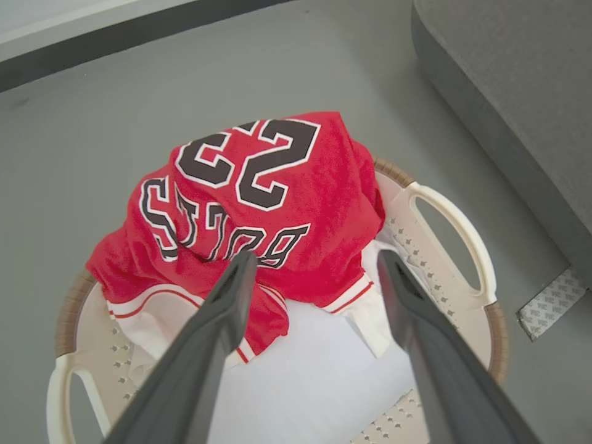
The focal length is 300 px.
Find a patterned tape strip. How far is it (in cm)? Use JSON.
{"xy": [558, 296], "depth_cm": 41.1}
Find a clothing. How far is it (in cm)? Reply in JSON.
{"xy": [264, 189], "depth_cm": 23.7}
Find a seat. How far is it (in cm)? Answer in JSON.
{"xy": [92, 343], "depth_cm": 20.9}
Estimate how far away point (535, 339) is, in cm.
39.0
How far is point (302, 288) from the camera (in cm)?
29.5
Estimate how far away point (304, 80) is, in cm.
47.4
